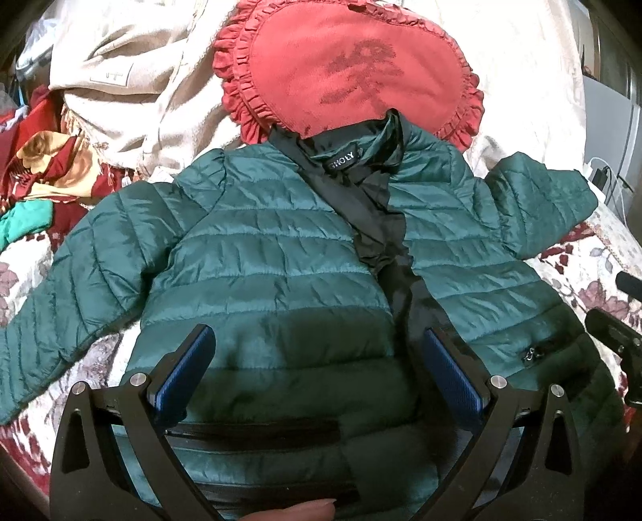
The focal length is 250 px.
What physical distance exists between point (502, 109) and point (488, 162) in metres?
0.15

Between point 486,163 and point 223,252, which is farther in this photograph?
point 486,163

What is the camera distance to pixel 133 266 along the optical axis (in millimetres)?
179

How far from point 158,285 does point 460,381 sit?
238mm

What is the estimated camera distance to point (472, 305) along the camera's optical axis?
0.18 m

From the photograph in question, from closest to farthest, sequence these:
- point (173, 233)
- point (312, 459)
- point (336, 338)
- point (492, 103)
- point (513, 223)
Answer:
point (312, 459), point (336, 338), point (173, 233), point (513, 223), point (492, 103)

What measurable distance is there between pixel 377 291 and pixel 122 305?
9.09 inches

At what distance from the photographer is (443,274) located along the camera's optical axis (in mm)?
222

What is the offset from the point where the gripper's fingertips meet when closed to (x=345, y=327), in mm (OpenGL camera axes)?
(19, -11, -39)

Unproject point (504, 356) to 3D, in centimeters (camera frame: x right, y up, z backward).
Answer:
(14.3, -7.1, -14.0)

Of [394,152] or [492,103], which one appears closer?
[394,152]

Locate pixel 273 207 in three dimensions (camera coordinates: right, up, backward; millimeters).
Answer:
(-53, 66, -285)

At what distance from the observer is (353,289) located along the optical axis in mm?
207

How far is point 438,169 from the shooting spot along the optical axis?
0.32 m

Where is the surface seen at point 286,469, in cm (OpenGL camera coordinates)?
(-1.6, -10.7, -9.4)

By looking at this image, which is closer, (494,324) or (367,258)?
(494,324)

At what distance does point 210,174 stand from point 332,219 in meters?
0.17

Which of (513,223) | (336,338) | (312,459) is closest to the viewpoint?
(312,459)

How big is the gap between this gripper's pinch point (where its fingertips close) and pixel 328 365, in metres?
0.04

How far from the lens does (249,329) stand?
163 millimetres

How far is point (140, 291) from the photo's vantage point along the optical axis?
0.18 metres

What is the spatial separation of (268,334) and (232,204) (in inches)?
6.89

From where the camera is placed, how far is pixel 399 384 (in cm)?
12.8

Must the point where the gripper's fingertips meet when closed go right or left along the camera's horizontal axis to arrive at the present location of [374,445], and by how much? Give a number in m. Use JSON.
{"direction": "right", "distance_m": 0.029}

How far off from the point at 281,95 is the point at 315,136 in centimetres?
7.5

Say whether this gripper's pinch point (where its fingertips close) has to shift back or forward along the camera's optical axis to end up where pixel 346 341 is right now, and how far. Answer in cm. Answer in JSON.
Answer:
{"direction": "forward", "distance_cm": 3.0}

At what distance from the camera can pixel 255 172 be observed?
30.5 cm
